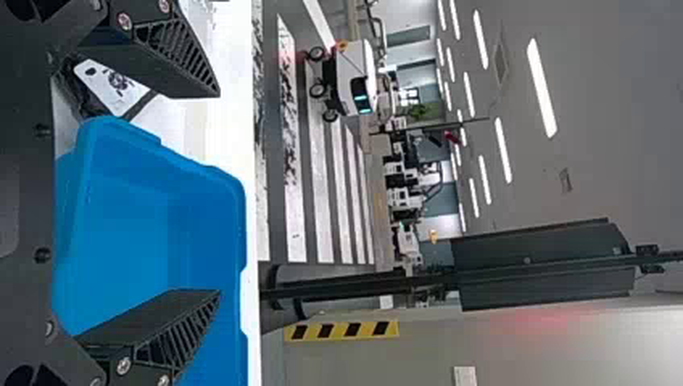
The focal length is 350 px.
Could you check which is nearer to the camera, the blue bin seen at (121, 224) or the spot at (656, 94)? The blue bin seen at (121, 224).
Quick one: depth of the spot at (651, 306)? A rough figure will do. Approximately 7 feet.
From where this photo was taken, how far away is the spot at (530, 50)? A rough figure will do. Approximately 15 feet.
